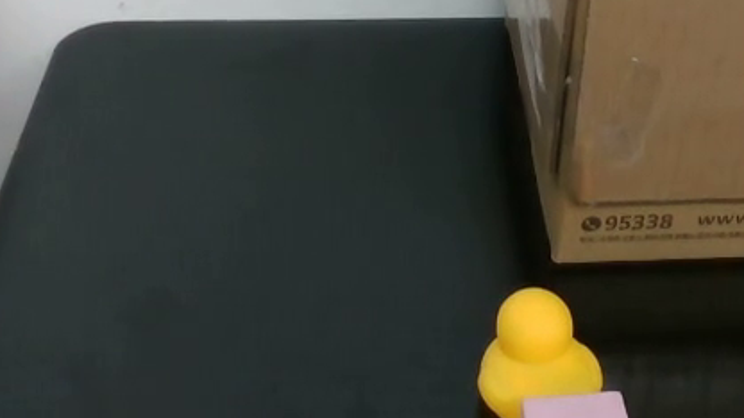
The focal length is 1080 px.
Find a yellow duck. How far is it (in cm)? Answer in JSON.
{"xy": [533, 359], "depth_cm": 40.4}
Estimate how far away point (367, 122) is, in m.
0.56
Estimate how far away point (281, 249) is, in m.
0.49
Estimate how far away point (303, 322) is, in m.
0.45
